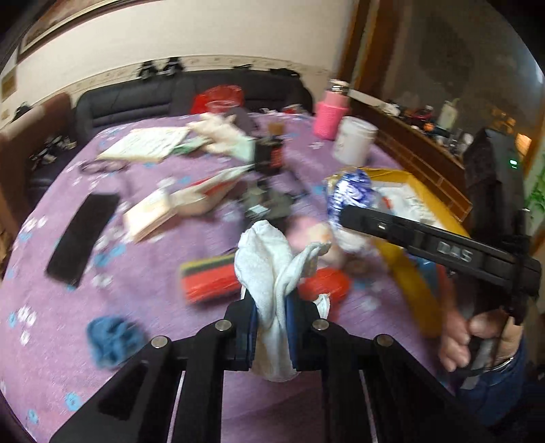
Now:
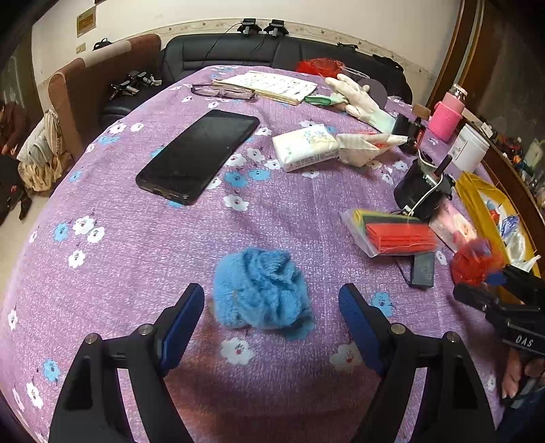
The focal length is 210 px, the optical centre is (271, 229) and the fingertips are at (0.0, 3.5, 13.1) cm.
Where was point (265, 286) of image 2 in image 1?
[103, 342]
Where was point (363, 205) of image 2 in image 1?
[199, 254]
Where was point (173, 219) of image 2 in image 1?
[69, 300]
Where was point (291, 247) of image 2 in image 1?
[136, 307]
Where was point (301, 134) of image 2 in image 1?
[146, 202]
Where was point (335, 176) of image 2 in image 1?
[177, 232]
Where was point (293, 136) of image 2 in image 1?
[140, 206]
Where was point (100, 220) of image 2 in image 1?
[32, 308]
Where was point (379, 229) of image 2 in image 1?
[193, 281]
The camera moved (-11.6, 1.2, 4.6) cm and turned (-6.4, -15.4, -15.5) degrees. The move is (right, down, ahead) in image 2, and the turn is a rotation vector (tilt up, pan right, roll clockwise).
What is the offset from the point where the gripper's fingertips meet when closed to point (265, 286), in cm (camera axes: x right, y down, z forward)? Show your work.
Match in image 1: (103, 342)
Lens distortion: too large to triangulate
Estimated depth: about 10.5 cm
Right of the camera = (x - centre x) * depth / focal length = (265 - 271) * 10.5 / 210 = -0.3 cm
Down from the camera = (y - centre y) * depth / focal length = (286 - 229) * 10.5 / 210 = 2.9 cm
Offset = (right, down, depth) - fingertips = (-0.3, 2.9, 10.5) - (0.0, 3.5, 13.1) = (-0.3, -0.6, -2.6) cm
Is that point where the fingertips would close? maybe
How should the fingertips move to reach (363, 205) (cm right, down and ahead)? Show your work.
Match in image 1: (199, 254)
Lens distortion: too large to triangulate
Estimated depth: about 20.5 cm
Right of the camera: about 9.6 cm
Down from the camera: about -2.5 cm
Offset = (right, down, depth) - fingertips = (9.6, -2.5, 20.5) - (0.0, 3.5, 13.1) = (9.6, -6.0, 7.4) cm
Is that point where the fingertips would close? no
